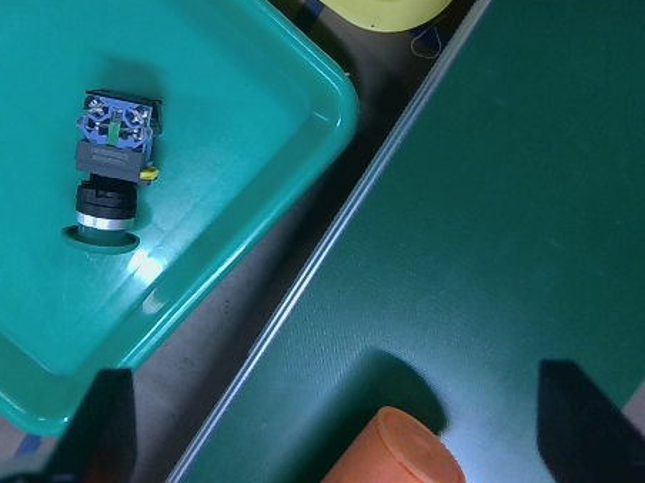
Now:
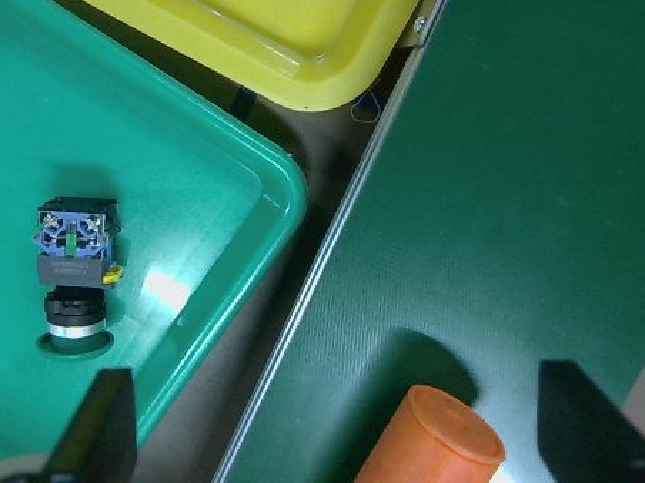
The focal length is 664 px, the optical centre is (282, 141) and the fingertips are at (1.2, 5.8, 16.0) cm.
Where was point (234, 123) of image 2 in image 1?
[298, 35]
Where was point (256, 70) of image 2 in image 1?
out of view
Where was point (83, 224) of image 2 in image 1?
[129, 114]
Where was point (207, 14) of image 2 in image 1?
out of view
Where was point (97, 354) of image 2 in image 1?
[122, 250]
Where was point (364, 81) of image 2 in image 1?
[432, 11]
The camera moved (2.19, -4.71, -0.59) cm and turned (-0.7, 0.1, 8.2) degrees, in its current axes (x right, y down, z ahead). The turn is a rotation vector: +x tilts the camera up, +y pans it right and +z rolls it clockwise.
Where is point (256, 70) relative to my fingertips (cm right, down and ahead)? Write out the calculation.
Match in image 1: out of view, so can't triangulate
Depth by eye ≈ 31.1 cm
Right of the camera = (x - centre x) * depth / focal length = (256 - 282) * 31.1 / 664 = -1.2 cm
Down from the camera = (y - centre y) * depth / focal length = (70 - 141) * 31.1 / 664 = -3.3 cm
Offset = (right, down, depth) - fingertips = (-1.2, -3.3, 31.1) - (1.2, 5.8, 16.0) = (-2.4, -9.1, 15.1) cm
Between the fingers? no
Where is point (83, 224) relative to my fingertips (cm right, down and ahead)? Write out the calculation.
Match in image 1: (129, 114)
Lens distortion: small
Corrected for the turn = (129, 114) rotated by (0.7, -0.1, -8.2) degrees = (125, 128)
Disparity in y = 128 - 224 = -96 px
Pixels from centre = 128 - 141 = -13 px
Depth = (focal length * move down - pixels from centre * move ahead) / disparity = (664 * (-4.71) - (-13) * (-0.59)) / (-96) = (-3127.44 - 7.67) / (-96) = -3135.11 / (-96) = 32.7 cm
Right of the camera = (x - centre x) * depth / focal length = (83 - 282) * 32.7 / 664 = -9.8 cm
Down from the camera = (y - centre y) * depth / focal length = (224 - 141) * 32.7 / 664 = 4.1 cm
Offset = (right, down, depth) - fingertips = (-9.8, 4.1, 32.7) - (1.2, 5.8, 16.0) = (-11.0, -1.7, 16.7) cm
Between the fingers? no
